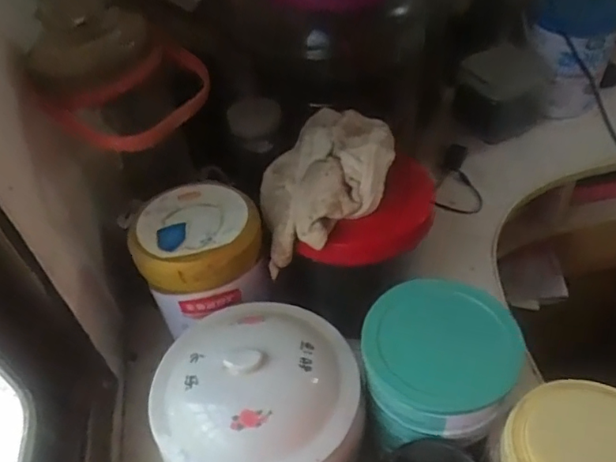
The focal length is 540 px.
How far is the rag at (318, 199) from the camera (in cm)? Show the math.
Endpoints: (264, 220), (390, 129)
Actual span ≈ 16.6 cm
Apparent span = √((390 - 264)² + (220 - 129)²) = 155 px
Distance from the camera = focal length × actual span / apparent span = 540 × 16.6 / 155 = 57.8 cm
